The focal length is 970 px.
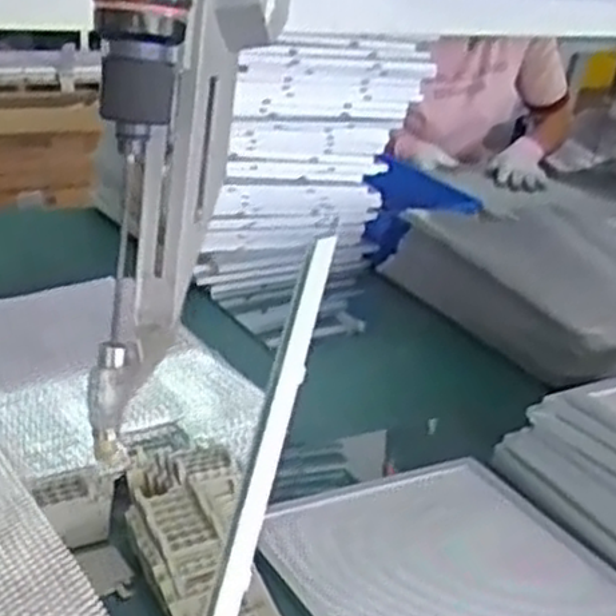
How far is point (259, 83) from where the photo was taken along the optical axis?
120.0cm

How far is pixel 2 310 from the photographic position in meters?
0.96

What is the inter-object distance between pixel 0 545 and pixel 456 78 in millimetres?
1806

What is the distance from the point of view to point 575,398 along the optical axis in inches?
36.98

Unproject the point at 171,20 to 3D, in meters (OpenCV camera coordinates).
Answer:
(-0.050, -0.103, 0.362)

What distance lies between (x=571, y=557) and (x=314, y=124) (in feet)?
2.07

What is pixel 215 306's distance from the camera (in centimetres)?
126.6

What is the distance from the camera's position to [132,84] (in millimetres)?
369

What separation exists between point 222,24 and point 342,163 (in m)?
0.88

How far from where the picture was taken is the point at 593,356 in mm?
1100

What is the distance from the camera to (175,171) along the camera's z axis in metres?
0.43

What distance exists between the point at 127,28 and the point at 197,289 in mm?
929

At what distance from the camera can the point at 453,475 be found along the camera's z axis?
3.227 ft

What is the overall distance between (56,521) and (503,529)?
436 millimetres

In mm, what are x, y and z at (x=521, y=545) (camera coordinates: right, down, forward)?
(201, 227, 931)

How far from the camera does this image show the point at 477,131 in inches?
86.99

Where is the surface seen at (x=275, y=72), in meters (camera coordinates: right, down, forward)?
(-0.042, -0.276, 1.202)

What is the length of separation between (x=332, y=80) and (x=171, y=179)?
33.58 inches
